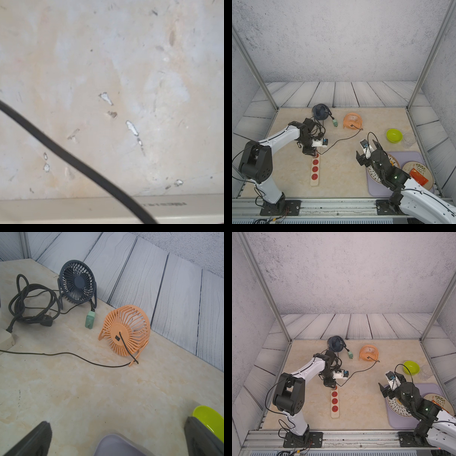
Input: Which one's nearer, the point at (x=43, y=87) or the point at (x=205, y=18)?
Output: point at (x=43, y=87)
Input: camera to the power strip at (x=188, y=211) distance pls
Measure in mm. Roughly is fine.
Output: 136
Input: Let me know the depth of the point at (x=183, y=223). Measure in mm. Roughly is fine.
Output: 129
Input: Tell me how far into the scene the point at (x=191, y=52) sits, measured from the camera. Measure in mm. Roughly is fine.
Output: 154
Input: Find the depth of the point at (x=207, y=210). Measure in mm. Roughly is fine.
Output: 140
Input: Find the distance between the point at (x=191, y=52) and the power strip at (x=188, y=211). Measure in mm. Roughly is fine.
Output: 75
